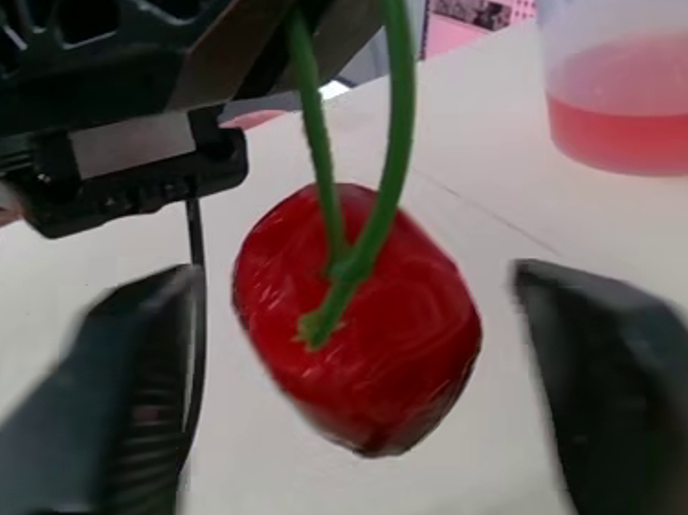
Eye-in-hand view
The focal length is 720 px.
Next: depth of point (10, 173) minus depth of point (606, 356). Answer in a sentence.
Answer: Along the viewing axis, point (10, 173) lies beyond point (606, 356) by 2.5 cm.
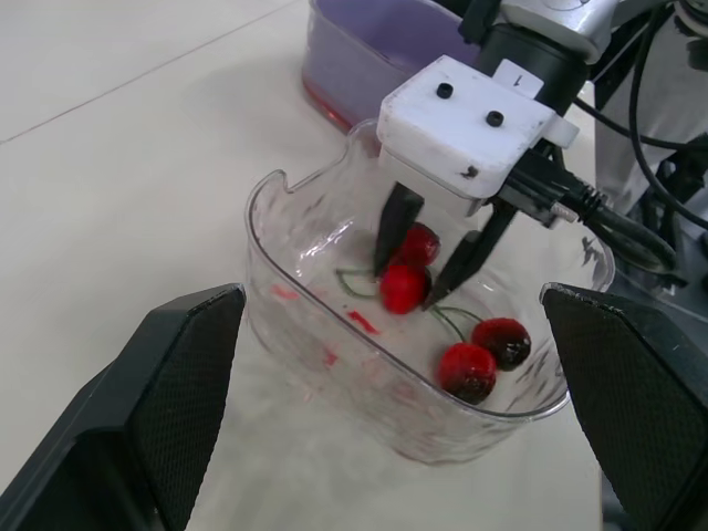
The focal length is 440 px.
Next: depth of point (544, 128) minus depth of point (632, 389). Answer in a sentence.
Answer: Along the viewing axis, point (544, 128) lies beyond point (632, 389) by 7.9 cm.
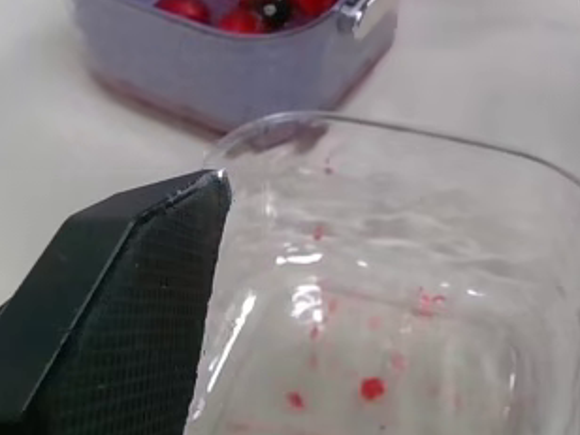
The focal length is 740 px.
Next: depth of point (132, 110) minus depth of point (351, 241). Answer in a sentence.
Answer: Along the viewing axis, point (132, 110) lies beyond point (351, 241) by 6.7 cm.
